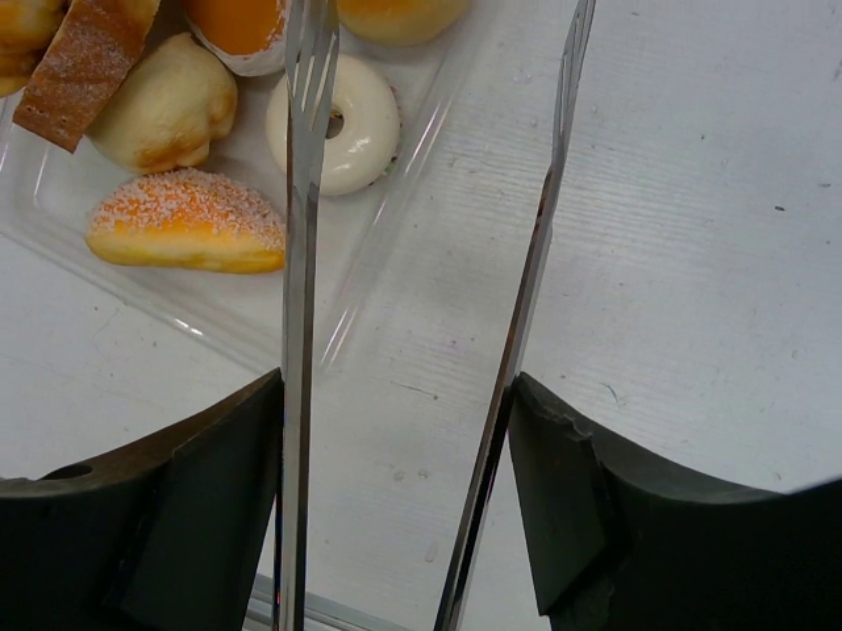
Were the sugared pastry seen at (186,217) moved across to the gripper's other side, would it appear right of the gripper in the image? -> Yes.
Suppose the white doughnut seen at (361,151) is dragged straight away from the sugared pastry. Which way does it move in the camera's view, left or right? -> Right.
